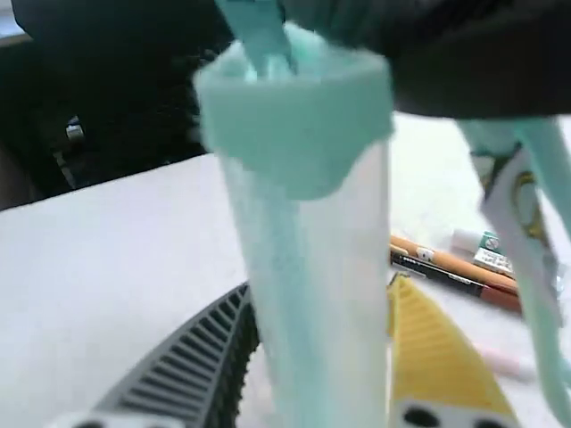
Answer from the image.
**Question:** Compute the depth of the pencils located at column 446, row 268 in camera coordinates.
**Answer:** About 0.309 m.

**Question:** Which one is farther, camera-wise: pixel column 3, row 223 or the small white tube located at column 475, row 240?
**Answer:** Pixel column 3, row 223.

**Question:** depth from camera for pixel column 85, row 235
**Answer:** About 0.430 m.

